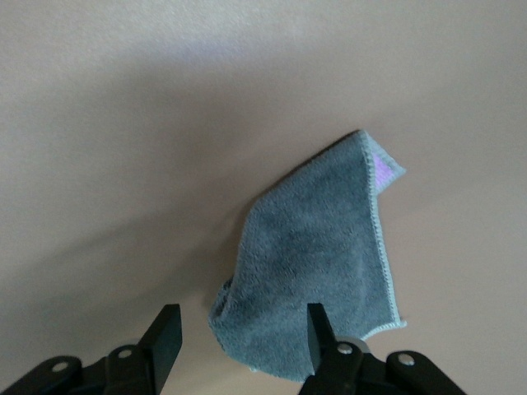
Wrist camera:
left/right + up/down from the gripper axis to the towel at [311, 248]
right: 42 millimetres; up: 20 millimetres

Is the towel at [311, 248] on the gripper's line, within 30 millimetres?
nope

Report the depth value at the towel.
213 millimetres

